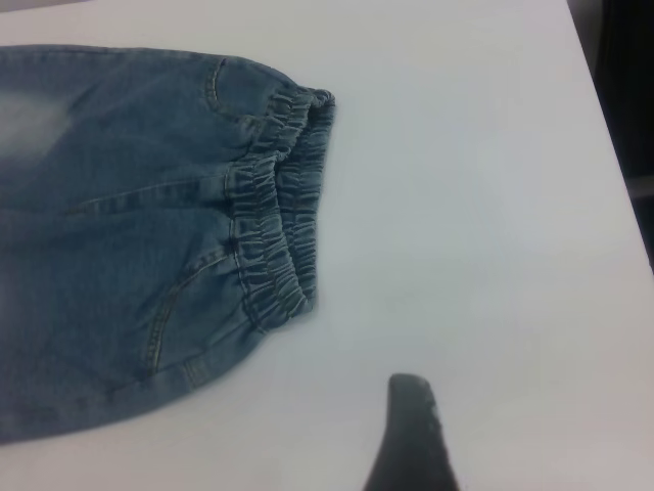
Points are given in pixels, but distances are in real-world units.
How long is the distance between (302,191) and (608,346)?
10.14 inches

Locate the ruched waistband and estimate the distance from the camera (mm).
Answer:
(277, 215), 509 mm

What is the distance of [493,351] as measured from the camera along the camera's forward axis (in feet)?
1.41

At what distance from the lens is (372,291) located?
0.47 m

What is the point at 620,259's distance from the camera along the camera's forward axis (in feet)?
1.49

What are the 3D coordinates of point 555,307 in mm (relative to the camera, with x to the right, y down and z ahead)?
(165, 40, 442)

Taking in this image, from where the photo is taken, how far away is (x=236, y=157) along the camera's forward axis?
1.810ft

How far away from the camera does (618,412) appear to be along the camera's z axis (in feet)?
1.31

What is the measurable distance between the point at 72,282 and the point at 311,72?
11.59 inches

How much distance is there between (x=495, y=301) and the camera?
450mm

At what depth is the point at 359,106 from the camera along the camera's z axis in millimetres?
572

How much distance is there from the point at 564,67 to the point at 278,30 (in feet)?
0.93

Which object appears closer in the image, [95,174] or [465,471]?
[465,471]

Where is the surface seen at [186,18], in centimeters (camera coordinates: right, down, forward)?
(-14.6, -25.1, 67.8)

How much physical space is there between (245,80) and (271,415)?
327 mm

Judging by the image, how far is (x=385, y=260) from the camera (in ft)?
1.58

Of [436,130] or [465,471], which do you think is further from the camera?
[436,130]
